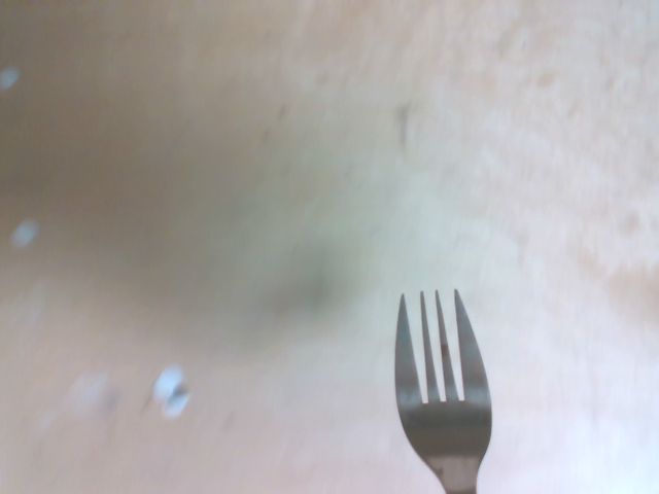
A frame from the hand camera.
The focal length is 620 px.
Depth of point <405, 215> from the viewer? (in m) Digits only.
0.258
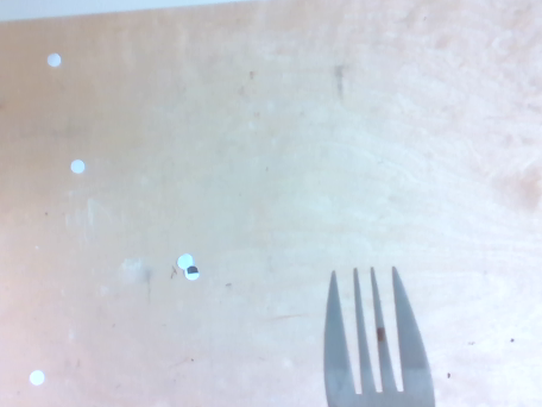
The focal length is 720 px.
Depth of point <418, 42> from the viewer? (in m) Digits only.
0.421
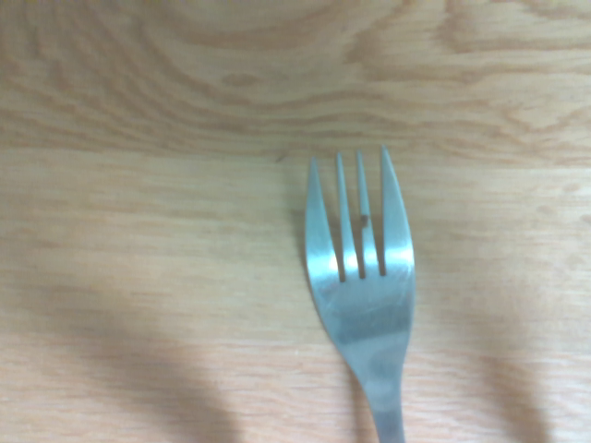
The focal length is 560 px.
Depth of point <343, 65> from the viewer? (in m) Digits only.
0.164
